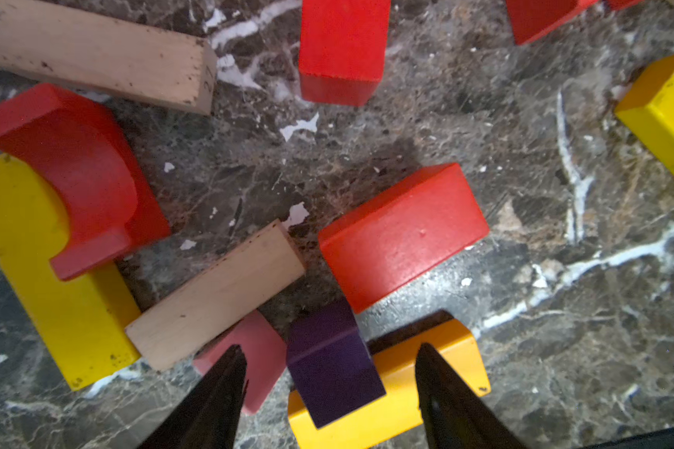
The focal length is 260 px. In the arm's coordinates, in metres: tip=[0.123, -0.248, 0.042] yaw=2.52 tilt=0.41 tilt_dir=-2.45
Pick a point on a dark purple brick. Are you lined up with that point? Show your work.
Dark purple brick: pixel (330, 366)
Going straight down, the gripper lands at: (328, 354)
Offset right in the picture ≈ 0.001 m
Offset up in the picture ≈ -0.004 m
Picture right, in the arm's axes = (cos(yaw), sin(yaw)) = (cos(2.52), sin(2.52)) = (-0.813, 0.582)
Picture up, in the arm's axes = (-sin(yaw), cos(yaw)) = (-0.582, -0.813)
Move = offset right * picture right + offset up * picture up = 0.001 * (-0.813, 0.582) + (-0.004) * (-0.582, -0.813) = (0.002, 0.004) m
New position = tip + move = (0.123, -0.248) + (0.002, 0.004) = (0.125, -0.244) m
Distance to move = sqrt(0.002^2 + 0.004^2) = 0.004 m
Lined up (within 0.02 m)? 0.004 < 0.02, so yes
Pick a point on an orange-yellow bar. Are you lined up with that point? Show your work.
Orange-yellow bar: pixel (404, 386)
Going straight down, the gripper lands at: (328, 354)
Offset right in the picture ≈ 0.035 m
Offset up in the picture ≈ -0.025 m
Picture right, in the arm's axes = (cos(yaw), sin(yaw)) = (cos(2.52), sin(2.52)) = (-0.813, 0.582)
Picture up, in the arm's axes = (-sin(yaw), cos(yaw)) = (-0.582, -0.813)
Move = offset right * picture right + offset up * picture up = 0.035 * (-0.813, 0.582) + (-0.025) * (-0.582, -0.813) = (-0.014, 0.041) m
New position = tip + move = (0.123, -0.248) + (-0.014, 0.041) = (0.109, -0.207) m
Distance to move = sqrt((-0.014)^2 + 0.041^2) = 0.043 m
Lined up (within 0.02 m)? 0.043 >= 0.02, so no
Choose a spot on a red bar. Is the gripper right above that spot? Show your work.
Red bar: pixel (400, 233)
Going straight down, the gripper lands at: (328, 354)
Offset right in the picture ≈ 0.026 m
Offset up in the picture ≈ 0.042 m
Picture right, in the arm's axes = (cos(yaw), sin(yaw)) = (cos(2.52), sin(2.52)) = (-0.813, 0.582)
Picture up, in the arm's axes = (-sin(yaw), cos(yaw)) = (-0.582, -0.813)
Move = offset right * picture right + offset up * picture up = 0.026 * (-0.813, 0.582) + 0.042 * (-0.582, -0.813) = (-0.046, -0.019) m
New position = tip + move = (0.123, -0.248) + (-0.046, -0.019) = (0.077, -0.267) m
Distance to move = sqrt((-0.046)^2 + (-0.019)^2) = 0.050 m
Lined up (within 0.02 m)? 0.050 >= 0.02, so no
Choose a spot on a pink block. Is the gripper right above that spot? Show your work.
Pink block: pixel (258, 354)
Going straight down, the gripper lands at: (328, 354)
Offset right in the picture ≈ -0.029 m
Offset up in the picture ≈ -0.011 m
Picture right, in the arm's axes = (cos(yaw), sin(yaw)) = (cos(2.52), sin(2.52)) = (-0.813, 0.582)
Picture up, in the arm's axes = (-sin(yaw), cos(yaw)) = (-0.582, -0.813)
Move = offset right * picture right + offset up * picture up = -0.029 * (-0.813, 0.582) + (-0.011) * (-0.582, -0.813) = (0.030, -0.008) m
New position = tip + move = (0.123, -0.248) + (0.030, -0.008) = (0.153, -0.256) m
Distance to move = sqrt(0.030^2 + (-0.008)^2) = 0.031 m
Lined up (within 0.02 m)? 0.031 >= 0.02, so no
